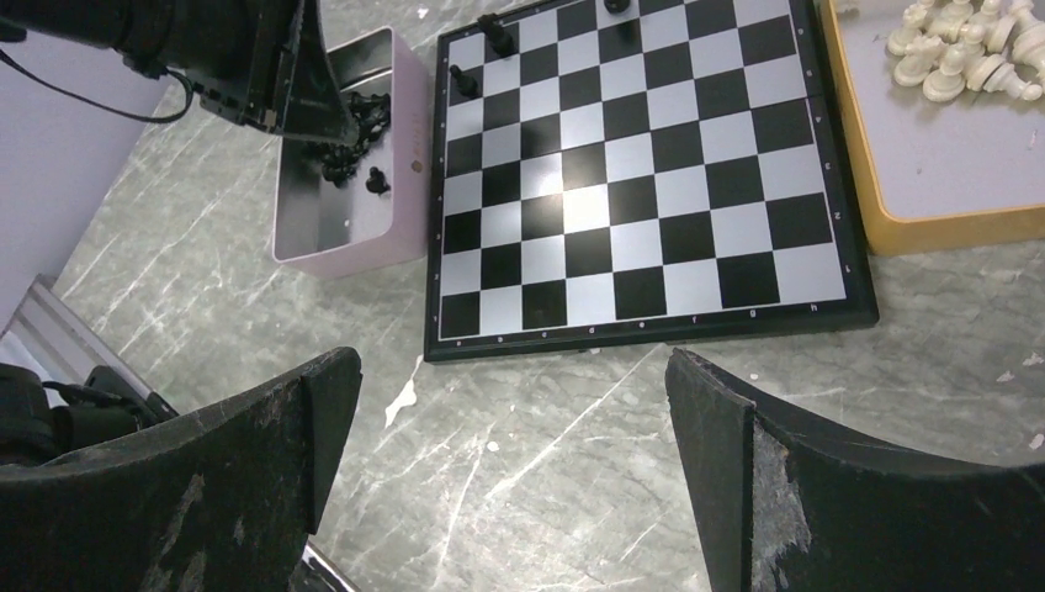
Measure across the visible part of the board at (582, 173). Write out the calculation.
True span ~ 27.8 cm
Edges: (433, 185), (838, 153)
Span in pixels = sqrt((838 - 433)**2 + (185 - 153)**2) = 406 px
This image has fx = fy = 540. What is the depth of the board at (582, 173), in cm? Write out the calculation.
Depth = focal length * true span / span in pixels = 540 * 27.8 / 406 = 37.0 cm
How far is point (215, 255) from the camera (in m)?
0.52
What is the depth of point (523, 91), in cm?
40.9
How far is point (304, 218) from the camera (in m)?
0.46
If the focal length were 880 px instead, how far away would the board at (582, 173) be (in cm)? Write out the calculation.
Depth = focal length * true span / span in pixels = 880 * 27.8 / 406 = 60.3 cm
